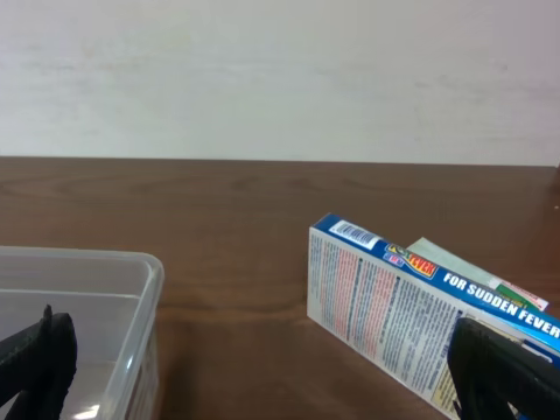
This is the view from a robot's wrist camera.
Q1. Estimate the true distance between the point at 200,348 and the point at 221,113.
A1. 14.6 inches

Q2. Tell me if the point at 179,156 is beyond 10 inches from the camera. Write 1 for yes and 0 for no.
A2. 1

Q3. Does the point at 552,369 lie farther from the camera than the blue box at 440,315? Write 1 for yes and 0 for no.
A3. 0

